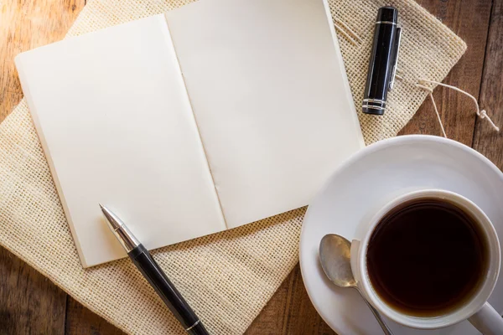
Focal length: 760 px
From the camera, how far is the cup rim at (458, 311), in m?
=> about 0.417 m
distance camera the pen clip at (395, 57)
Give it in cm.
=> about 47.9 cm
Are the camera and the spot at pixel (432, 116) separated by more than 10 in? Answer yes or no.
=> yes
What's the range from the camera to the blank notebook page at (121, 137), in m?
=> about 0.481 m
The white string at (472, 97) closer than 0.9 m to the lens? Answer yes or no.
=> yes
